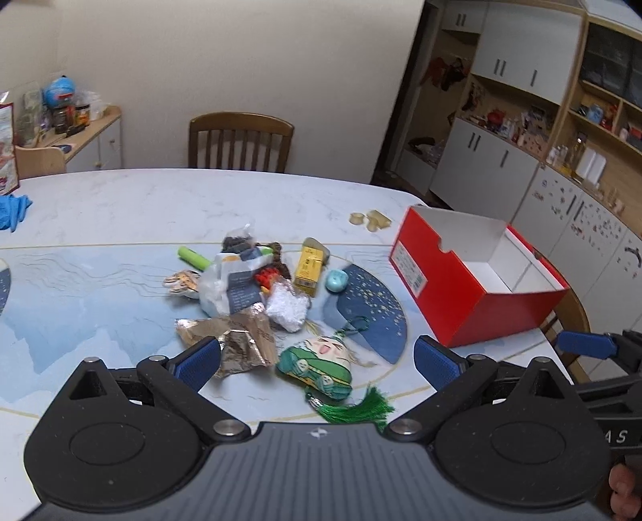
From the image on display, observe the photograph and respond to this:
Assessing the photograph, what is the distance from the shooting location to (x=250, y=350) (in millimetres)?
277

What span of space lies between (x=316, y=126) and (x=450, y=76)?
7.588 ft

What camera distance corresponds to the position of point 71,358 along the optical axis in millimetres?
235

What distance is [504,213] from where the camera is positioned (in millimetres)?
1957

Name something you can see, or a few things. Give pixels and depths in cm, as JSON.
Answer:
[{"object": "yellow box", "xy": [308, 268], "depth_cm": 40.6}, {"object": "crumpled foil wrapper", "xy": [237, 338], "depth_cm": 27.7}, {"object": "white plastic bag", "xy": [228, 286], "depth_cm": 32.3}, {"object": "tassel", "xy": [358, 408], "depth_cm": 28.1}]

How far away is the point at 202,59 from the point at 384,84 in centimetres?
85.2

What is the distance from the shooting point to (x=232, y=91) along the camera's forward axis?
3.542ft

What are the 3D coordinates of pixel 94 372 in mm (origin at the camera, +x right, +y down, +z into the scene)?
(-73, 35, 73)

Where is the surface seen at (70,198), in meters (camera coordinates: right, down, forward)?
(-0.516, -0.142, 0.457)

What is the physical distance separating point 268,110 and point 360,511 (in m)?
1.39

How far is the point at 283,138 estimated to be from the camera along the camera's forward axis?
1198mm

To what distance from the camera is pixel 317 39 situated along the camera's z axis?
3.374ft

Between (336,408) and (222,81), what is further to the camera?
(222,81)

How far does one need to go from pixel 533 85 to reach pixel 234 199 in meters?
2.33

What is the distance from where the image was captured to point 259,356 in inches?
10.73

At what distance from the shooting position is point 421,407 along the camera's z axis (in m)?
0.07

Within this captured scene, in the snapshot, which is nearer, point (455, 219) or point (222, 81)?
point (455, 219)

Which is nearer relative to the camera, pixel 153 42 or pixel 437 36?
pixel 153 42
